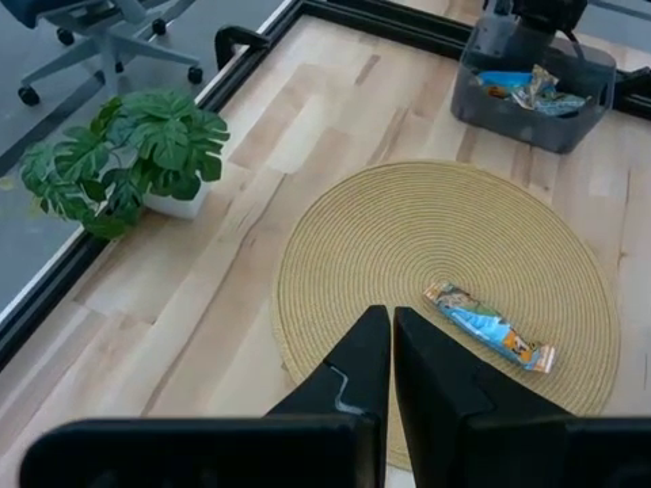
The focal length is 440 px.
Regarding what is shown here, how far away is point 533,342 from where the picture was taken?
0.427m

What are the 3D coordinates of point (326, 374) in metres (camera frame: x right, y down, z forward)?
(0.000, 0.021, 0.069)

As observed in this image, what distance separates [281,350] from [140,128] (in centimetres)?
24.0

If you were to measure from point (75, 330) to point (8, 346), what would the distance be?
0.173 ft

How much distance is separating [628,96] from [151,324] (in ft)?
2.321

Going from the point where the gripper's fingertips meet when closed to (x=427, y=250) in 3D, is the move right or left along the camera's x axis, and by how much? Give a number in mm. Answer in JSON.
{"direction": "right", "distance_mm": 99}

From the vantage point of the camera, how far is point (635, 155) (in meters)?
0.583

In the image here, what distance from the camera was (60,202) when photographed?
0.433 meters

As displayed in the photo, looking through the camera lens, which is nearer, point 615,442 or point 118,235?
point 615,442

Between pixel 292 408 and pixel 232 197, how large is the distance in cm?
47.8

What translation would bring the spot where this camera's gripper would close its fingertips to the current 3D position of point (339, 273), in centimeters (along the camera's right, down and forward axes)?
(-0.1, 1.1, 36.1)

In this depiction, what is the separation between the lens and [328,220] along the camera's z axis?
0.505 meters

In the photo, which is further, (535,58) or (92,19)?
(92,19)

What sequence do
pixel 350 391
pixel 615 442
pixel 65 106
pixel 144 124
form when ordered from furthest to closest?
pixel 65 106 → pixel 144 124 → pixel 350 391 → pixel 615 442

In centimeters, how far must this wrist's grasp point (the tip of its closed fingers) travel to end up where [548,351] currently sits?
37.4

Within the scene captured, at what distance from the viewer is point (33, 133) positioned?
1694 millimetres

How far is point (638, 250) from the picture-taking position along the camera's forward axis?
0.498 m

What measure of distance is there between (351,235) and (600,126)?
16.47 inches

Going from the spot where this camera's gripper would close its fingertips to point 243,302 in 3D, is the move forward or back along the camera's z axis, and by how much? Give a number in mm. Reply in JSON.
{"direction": "forward", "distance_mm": 342}

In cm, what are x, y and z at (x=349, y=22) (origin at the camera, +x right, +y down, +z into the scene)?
(3.9, -35.9, 70.9)

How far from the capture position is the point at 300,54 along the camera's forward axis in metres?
0.665

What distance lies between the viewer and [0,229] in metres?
1.464

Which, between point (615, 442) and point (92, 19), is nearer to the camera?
point (615, 442)

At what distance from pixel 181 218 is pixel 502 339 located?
0.363 metres

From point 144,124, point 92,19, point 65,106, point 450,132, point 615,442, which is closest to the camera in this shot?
point 615,442

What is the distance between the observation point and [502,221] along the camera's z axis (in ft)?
1.681

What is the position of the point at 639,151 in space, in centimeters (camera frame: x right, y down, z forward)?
(44.1, -13.1, 58.8)
